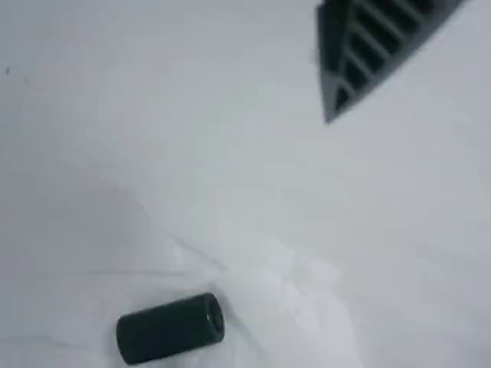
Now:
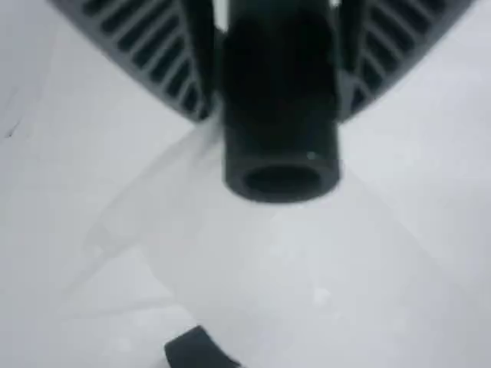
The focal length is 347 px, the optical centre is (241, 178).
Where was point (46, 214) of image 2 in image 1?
[40, 172]
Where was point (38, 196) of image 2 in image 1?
[40, 153]
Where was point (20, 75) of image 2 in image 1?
[72, 38]
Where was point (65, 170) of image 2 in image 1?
[78, 133]
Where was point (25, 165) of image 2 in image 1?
[40, 120]
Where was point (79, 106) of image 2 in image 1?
[116, 78]
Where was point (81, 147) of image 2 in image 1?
[103, 115]
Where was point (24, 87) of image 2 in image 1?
[70, 49]
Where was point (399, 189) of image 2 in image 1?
[404, 223]
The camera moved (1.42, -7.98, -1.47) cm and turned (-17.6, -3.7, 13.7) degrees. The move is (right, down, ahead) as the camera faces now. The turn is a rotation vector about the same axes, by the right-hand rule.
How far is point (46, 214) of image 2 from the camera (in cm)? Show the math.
Match in image 1: (40, 172)
Lens distortion: small
With the camera's turn undone = (40, 172) rotated by (17.6, 3.7, -13.7) degrees = (55, 111)
Shift in y = 111 - 214 = -103 px
Pixels from centre = 111 - 178 = -67 px
Depth = (focal length * move down - pixels from centre * move ahead) / shift = (347 * (-7.98) - (-67) * (-1.47)) / (-103) = (-2769.06 - 98.49) / (-103) = -2867.55 / (-103) = 27.8 cm
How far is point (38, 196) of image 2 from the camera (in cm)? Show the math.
Match in image 1: (40, 153)
Lens distortion: small
With the camera's turn undone = (40, 153) rotated by (17.6, 3.7, -13.7) degrees = (47, 92)
Shift in y = 92 - 196 = -104 px
Pixels from centre = 92 - 178 = -86 px
Depth = (focal length * move down - pixels from centre * move ahead) / shift = (347 * (-7.98) - (-86) * (-1.47)) / (-104) = (-2769.06 - 126.42) / (-104) = -2895.48 / (-104) = 27.8 cm
